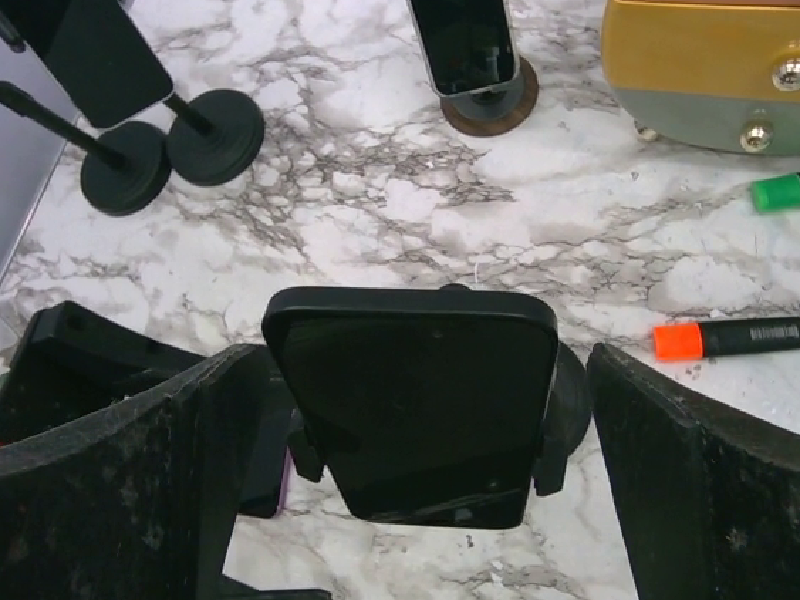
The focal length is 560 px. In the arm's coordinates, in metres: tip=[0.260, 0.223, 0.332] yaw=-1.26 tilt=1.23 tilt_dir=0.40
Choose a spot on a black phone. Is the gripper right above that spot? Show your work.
Black phone: pixel (419, 388)
Where the gripper would land: (422, 360)
Offset right in the picture ≈ 0.000 m
Offset up in the picture ≈ -0.009 m
Picture right, in the arm's axes = (cos(yaw), sin(yaw)) = (cos(-1.26), sin(-1.26)) = (0.306, -0.952)
Picture up, in the arm's axes = (-sin(yaw), cos(yaw)) = (0.952, 0.306)
Move = offset right × picture right + offset up × picture up = 0.000 × (0.306, -0.952) + (-0.009) × (0.952, 0.306) = (-0.009, -0.003) m
New position = tip + move = (0.260, 0.223) + (-0.009, -0.003) = (0.251, 0.220) m
Length of the move = √((-0.009)² + (-0.003)²) = 0.009 m
Lined up (within 0.02 m)? 0.009 < 0.02, so yes
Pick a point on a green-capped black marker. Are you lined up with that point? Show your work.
Green-capped black marker: pixel (792, 191)
Where the gripper would land: (422, 360)
Offset right in the picture ≈ 0.209 m
Offset up in the picture ≈ 0.179 m
Picture right, in the arm's axes = (cos(yaw), sin(yaw)) = (cos(-1.26), sin(-1.26)) = (0.306, -0.952)
Picture up, in the arm's axes = (-sin(yaw), cos(yaw)) = (0.952, 0.306)
Move = offset right × picture right + offset up × picture up = 0.209 × (0.306, -0.952) + 0.179 × (0.952, 0.306) = (0.234, -0.144) m
New position = tip + move = (0.260, 0.223) + (0.234, -0.144) = (0.494, 0.079) m
Length of the move = √(0.234² + (-0.144)²) = 0.275 m
Lined up (within 0.02 m)? 0.275 ≥ 0.02, so no
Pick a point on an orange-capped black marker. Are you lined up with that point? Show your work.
Orange-capped black marker: pixel (755, 336)
Where the gripper would land: (422, 360)
Offset right in the picture ≈ 0.164 m
Offset up in the picture ≈ 0.069 m
Picture right, in the arm's axes = (cos(yaw), sin(yaw)) = (cos(-1.26), sin(-1.26)) = (0.306, -0.952)
Picture up, in the arm's axes = (-sin(yaw), cos(yaw)) = (0.952, 0.306)
Move = offset right × picture right + offset up × picture up = 0.164 × (0.306, -0.952) + 0.069 × (0.952, 0.306) = (0.116, -0.135) m
New position = tip + move = (0.260, 0.223) + (0.116, -0.135) = (0.376, 0.088) m
Length of the move = √(0.116² + (-0.135)²) = 0.178 m
Lined up (within 0.02 m)? 0.178 ≥ 0.02, so no
